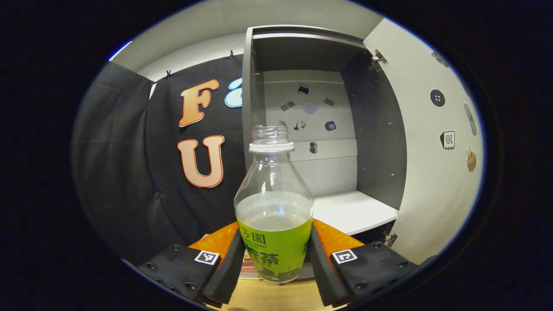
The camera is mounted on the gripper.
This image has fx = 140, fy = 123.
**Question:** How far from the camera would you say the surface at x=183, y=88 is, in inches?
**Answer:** about 26.3 in

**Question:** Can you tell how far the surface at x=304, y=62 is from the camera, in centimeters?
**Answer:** about 44.2 cm

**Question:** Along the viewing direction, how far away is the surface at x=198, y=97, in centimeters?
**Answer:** about 66.4 cm

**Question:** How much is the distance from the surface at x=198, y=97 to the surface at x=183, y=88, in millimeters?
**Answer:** about 191 mm

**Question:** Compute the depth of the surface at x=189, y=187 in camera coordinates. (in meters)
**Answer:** about 0.676 m

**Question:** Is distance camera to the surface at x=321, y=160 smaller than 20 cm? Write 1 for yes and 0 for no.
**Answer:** 0

